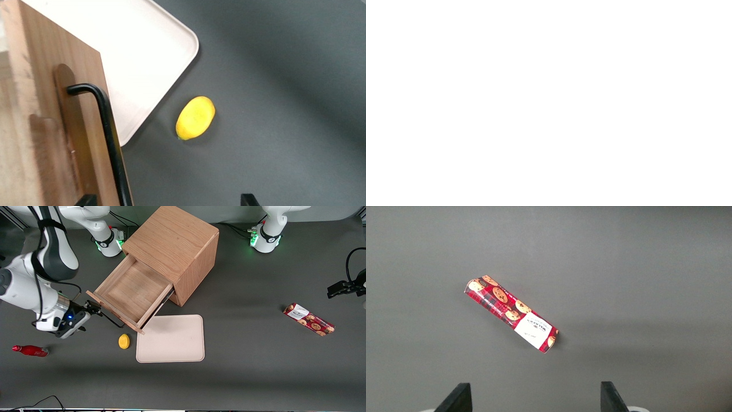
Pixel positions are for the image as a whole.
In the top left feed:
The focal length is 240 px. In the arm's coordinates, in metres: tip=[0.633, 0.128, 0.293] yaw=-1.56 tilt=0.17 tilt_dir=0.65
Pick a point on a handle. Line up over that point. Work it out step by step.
Handle: at (112, 159)
Going straight down, the gripper lands at: (195, 144)
Gap right in the image ≈ -0.051 m
Gap up in the image ≈ 0.018 m, after correcting for the viewing angle (in raw pixels, the point is below the landing spot)
Image right, in the arm's axes = (cos(yaw), sin(yaw)) = (cos(-1.56), sin(-1.56)) = (0.011, -1.000)
Image up, in the arm's axes = (-sin(yaw), cos(yaw)) = (1.000, 0.011)
Move = gap right × image right + gap up × image up = -0.051 × (0.011, -1.000) + 0.018 × (1.000, 0.011) = (0.017, 0.051) m
Goal = tip + move = (0.633, 0.128) + (0.017, 0.051) = (0.650, 0.179) m
Distance to move = √(0.017² + 0.051²) = 0.054 m
Lined up before the move (within 0.02 m)? 0.054 ≥ 0.02, so no
